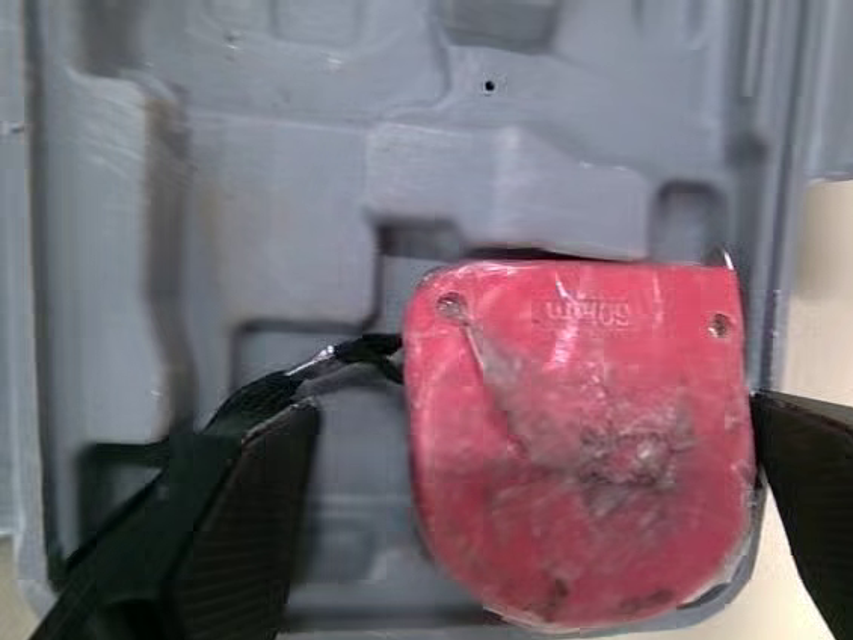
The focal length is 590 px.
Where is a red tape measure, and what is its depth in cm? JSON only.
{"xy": [580, 438], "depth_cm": 8.6}
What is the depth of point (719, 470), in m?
0.088
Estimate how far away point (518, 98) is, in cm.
10.3
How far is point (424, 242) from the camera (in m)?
0.101
